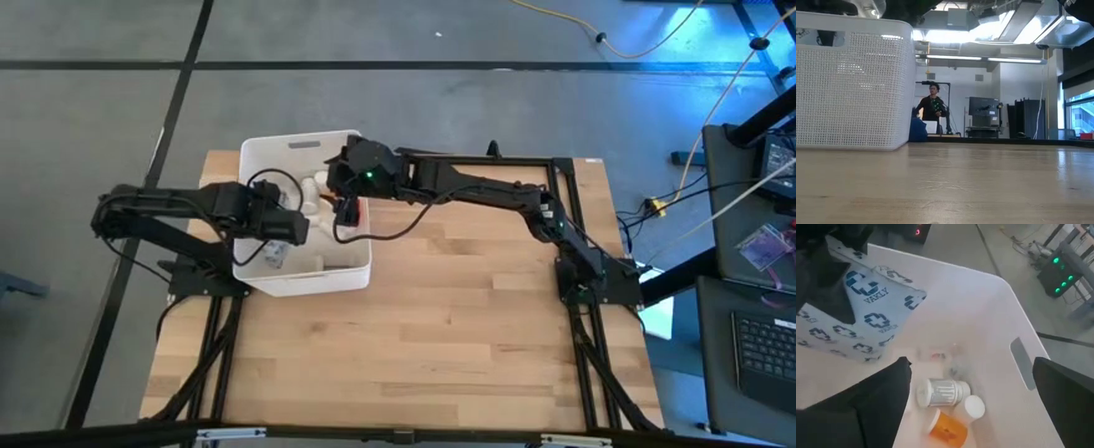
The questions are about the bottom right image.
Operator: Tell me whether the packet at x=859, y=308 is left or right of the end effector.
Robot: left
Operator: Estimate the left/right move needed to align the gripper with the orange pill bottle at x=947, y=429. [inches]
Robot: left: 1.0 in
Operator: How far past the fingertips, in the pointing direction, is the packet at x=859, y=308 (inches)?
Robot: 3.7 in
